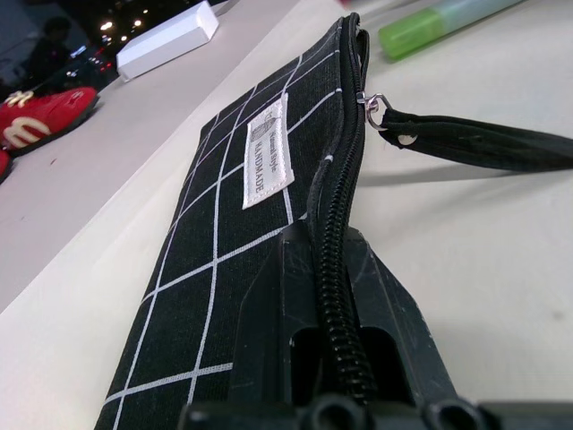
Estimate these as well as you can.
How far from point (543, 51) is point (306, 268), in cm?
About 17.8cm.
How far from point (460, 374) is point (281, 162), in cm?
About 9.6cm.
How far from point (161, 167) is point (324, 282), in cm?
About 24.0cm.
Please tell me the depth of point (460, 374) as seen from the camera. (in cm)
Somewhere near 8.9cm.
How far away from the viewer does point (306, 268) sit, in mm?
Somewhere near 73mm.
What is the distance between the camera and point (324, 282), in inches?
2.7in.
